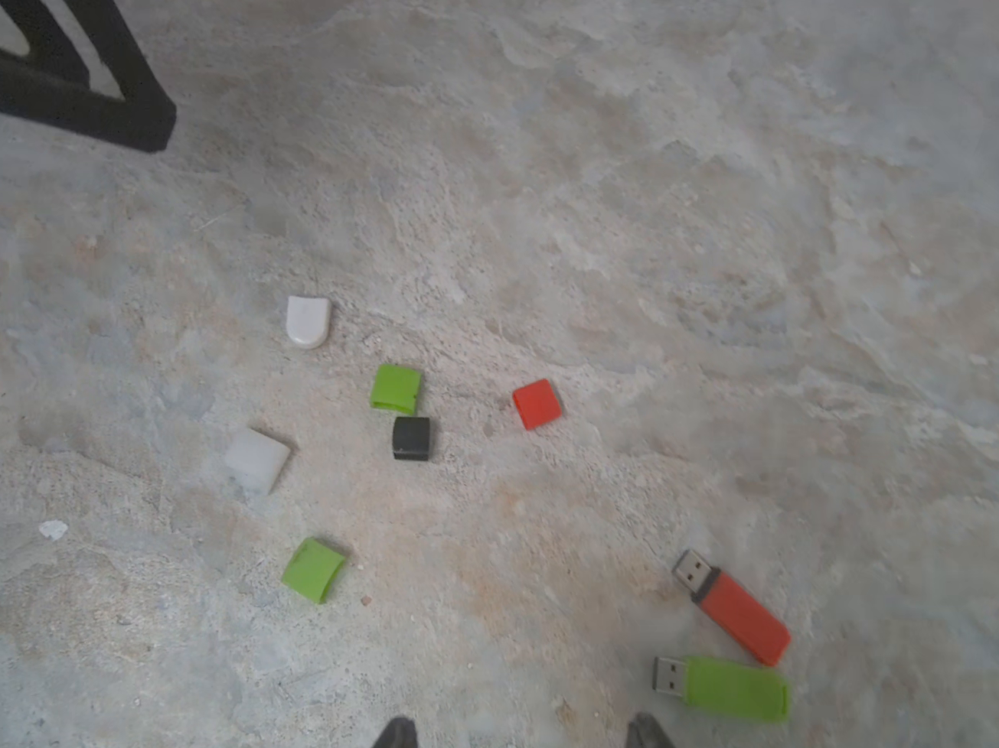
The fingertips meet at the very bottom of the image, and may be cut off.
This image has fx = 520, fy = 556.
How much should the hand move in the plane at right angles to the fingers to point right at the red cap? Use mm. Right: 5 mm; up: 1 mm.
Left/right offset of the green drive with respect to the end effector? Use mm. Right: 80 mm.
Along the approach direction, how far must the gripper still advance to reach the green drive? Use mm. 82 mm.
